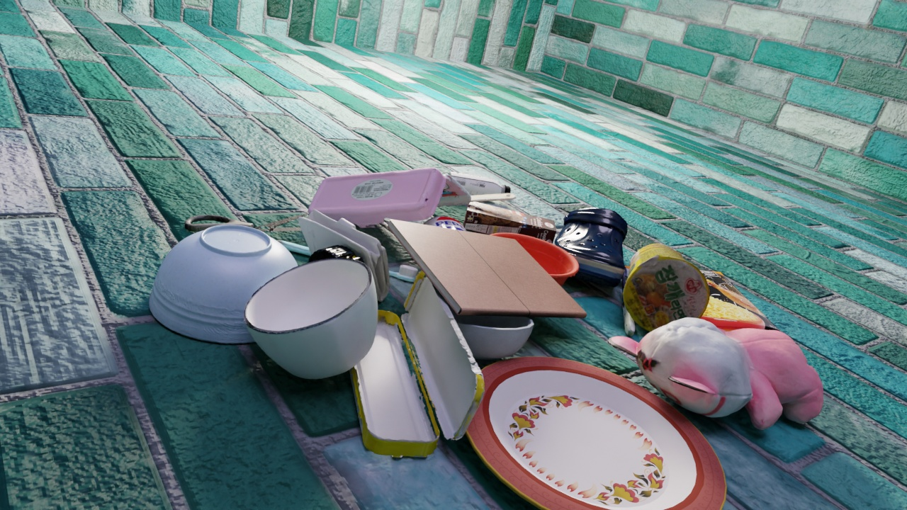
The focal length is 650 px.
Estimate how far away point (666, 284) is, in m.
0.773
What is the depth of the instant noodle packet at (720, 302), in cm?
89.2
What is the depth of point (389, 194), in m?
0.841
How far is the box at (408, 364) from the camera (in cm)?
58.3
